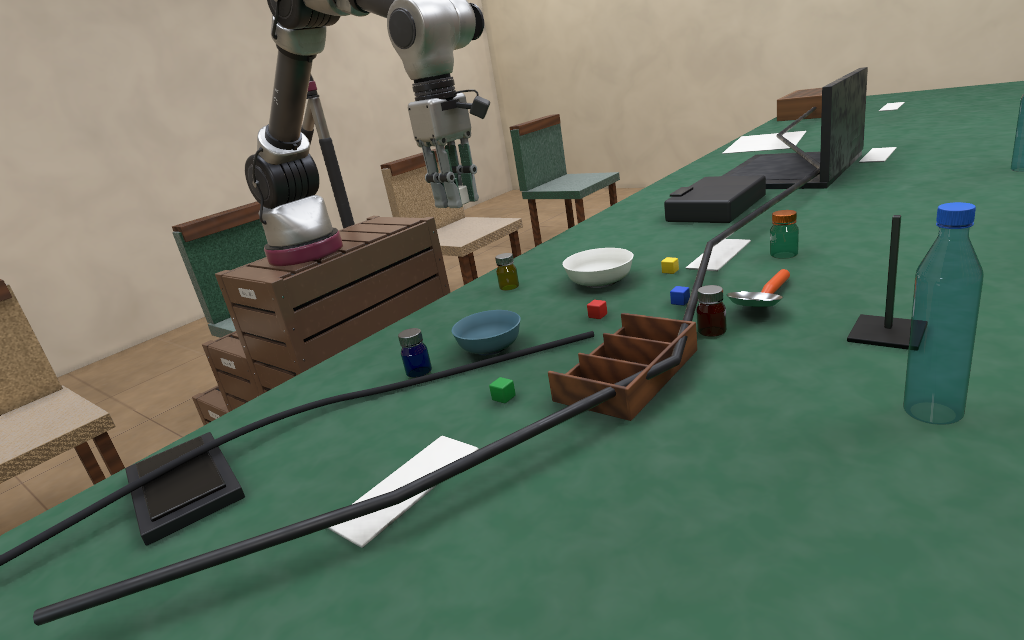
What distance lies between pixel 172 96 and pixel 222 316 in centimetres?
210.9

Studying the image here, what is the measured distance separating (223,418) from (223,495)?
27.0 cm

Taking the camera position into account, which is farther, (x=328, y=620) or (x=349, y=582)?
(x=349, y=582)

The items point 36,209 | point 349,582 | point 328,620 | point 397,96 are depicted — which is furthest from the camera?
point 397,96

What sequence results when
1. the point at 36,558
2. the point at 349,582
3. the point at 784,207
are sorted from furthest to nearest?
the point at 784,207
the point at 36,558
the point at 349,582

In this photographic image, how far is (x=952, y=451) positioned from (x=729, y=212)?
96.9cm

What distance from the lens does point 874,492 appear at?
0.623 m

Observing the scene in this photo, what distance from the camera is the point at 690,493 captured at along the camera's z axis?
667mm

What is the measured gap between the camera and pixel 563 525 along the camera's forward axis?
2.145ft

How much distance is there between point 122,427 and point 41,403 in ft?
2.724

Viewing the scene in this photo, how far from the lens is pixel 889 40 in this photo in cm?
394.2

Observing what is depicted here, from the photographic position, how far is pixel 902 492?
2.023 feet

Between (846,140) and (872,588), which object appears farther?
(846,140)

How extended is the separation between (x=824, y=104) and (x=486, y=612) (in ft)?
5.224

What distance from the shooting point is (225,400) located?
1770mm

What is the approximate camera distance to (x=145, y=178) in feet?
12.149

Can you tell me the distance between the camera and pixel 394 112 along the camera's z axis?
200.15 inches

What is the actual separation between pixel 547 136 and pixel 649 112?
5.214ft

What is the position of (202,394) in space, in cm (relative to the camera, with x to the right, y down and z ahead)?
(-99.3, 23.9, 195.4)

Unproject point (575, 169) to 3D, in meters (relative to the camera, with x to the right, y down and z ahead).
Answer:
(0.605, -1.434, 5.805)

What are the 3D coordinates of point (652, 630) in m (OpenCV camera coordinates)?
(0.120, 0.265, 0.520)

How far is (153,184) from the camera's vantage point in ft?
12.274

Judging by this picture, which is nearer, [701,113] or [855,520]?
[855,520]
